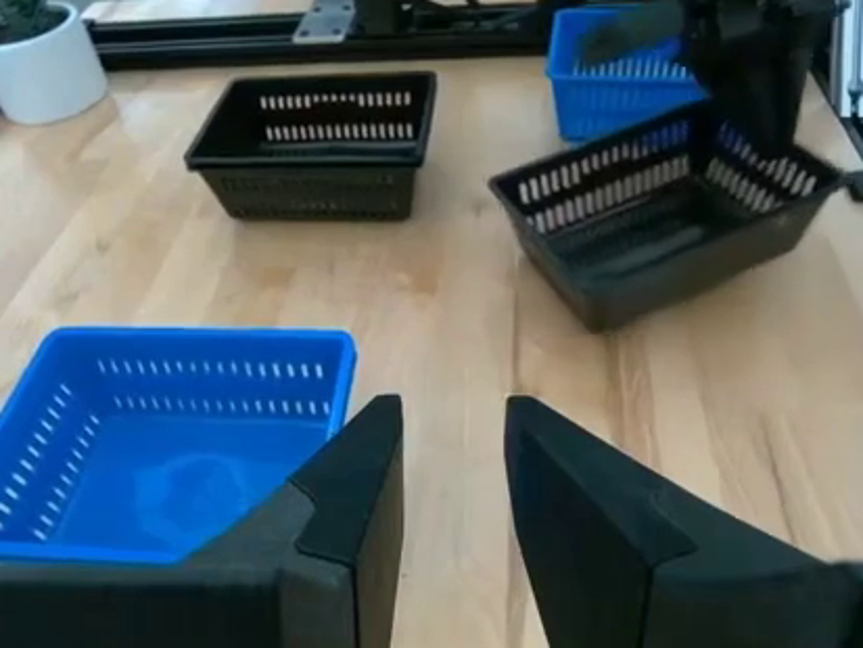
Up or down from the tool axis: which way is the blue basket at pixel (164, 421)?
down
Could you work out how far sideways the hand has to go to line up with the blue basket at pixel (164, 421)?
left: 130 mm
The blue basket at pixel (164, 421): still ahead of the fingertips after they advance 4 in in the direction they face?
yes
